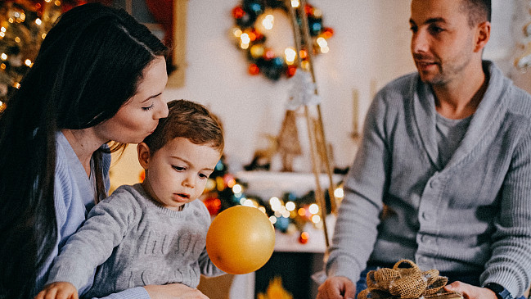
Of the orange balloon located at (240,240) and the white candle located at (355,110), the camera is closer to the orange balloon.
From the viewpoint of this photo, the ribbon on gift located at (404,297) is 4ft away.
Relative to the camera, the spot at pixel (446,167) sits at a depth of 5ft.
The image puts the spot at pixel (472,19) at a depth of 5ft.
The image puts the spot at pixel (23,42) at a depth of 8ft.
